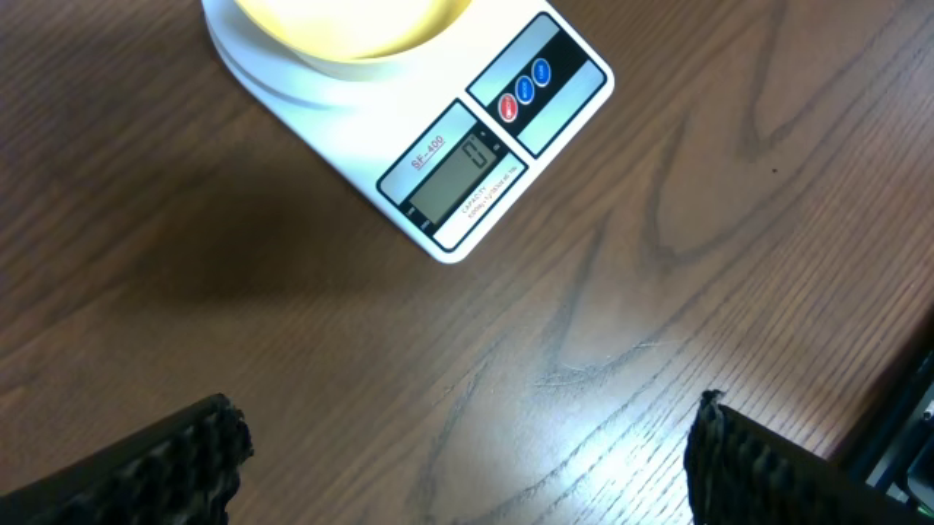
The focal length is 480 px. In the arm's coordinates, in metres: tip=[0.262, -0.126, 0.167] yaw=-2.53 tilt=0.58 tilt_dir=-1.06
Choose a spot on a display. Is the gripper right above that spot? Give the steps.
Display: at (472, 159)
Where the gripper would land: (446, 359)
Gap right in the picture ≈ 0.011 m
Gap up in the picture ≈ 0.111 m
Picture right, in the arm's axes = (cos(yaw), sin(yaw)) = (cos(-2.53), sin(-2.53)) = (-0.819, -0.574)
Picture up, in the arm's axes = (-sin(yaw), cos(yaw)) = (0.574, -0.819)
Move = gap right × picture right + gap up × picture up = 0.011 × (-0.819, -0.574) + 0.111 × (0.574, -0.819) = (0.055, -0.097) m
Goal = tip + move = (0.262, -0.126) + (0.055, -0.097) = (0.317, -0.223) m
Length of the move = √(0.055² + (-0.097)²) = 0.112 m
Lined up (within 0.02 m)? 0.112 ≥ 0.02, so no
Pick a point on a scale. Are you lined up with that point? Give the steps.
Scale: at (440, 136)
Where the gripper would land: (446, 359)
Gap right in the picture ≈ -0.007 m
Gap up in the picture ≈ 0.122 m
Picture right, in the arm's axes = (cos(yaw), sin(yaw)) = (cos(-2.53), sin(-2.53)) = (-0.819, -0.574)
Picture up, in the arm's axes = (-sin(yaw), cos(yaw)) = (0.574, -0.819)
Move = gap right × picture right + gap up × picture up = -0.007 × (-0.819, -0.574) + 0.122 × (0.574, -0.819) = (0.076, -0.096) m
Goal = tip + move = (0.262, -0.126) + (0.076, -0.096) = (0.338, -0.222) m
Length of the move = √(0.076² + (-0.096)²) = 0.122 m
Lined up (within 0.02 m)? 0.122 ≥ 0.02, so no
